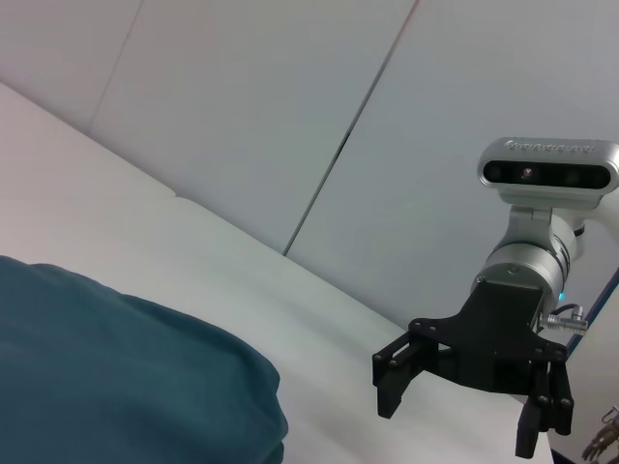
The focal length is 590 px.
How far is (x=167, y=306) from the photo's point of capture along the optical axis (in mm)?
529

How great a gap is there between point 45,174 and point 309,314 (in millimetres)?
352

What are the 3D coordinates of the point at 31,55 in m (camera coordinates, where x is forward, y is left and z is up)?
(0.975, 0.446, 0.297)

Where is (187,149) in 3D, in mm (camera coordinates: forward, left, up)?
(921, 181, 136)

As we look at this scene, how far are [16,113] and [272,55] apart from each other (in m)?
0.385

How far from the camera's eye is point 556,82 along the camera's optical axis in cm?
77.3

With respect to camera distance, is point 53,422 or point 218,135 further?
point 218,135

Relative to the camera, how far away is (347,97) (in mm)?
847

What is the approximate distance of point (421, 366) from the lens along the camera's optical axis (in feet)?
1.359

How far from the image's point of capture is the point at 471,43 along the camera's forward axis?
0.794 metres

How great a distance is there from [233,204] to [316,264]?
0.160m

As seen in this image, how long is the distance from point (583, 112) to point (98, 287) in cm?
63.8

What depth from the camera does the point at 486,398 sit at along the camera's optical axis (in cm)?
72.9

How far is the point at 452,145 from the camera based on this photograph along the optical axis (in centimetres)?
81.6

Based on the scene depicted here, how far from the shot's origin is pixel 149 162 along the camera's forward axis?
93.9 centimetres

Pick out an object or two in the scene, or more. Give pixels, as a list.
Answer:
- shirt (117, 378)

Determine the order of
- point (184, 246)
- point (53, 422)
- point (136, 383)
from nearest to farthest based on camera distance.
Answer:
point (53, 422) < point (136, 383) < point (184, 246)

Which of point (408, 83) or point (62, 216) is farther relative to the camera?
point (408, 83)
